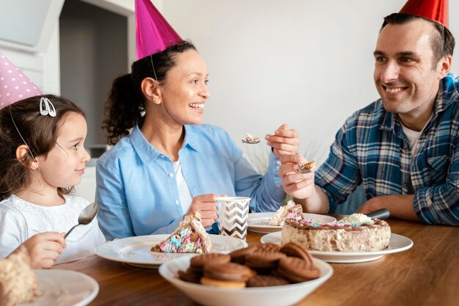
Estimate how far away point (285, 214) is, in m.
1.307
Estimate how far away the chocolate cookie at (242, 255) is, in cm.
65.7
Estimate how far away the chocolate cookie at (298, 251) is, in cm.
68.6
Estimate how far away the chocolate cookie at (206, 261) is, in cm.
64.0
